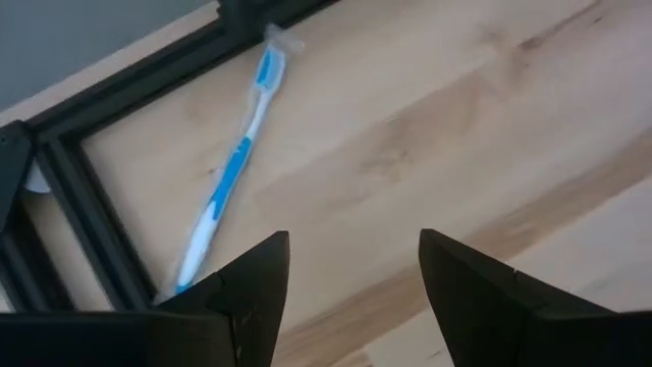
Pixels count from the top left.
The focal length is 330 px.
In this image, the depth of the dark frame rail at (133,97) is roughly 9.0 in.
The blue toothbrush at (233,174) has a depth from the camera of 9.3 in.
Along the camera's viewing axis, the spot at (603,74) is 9.7 in out.
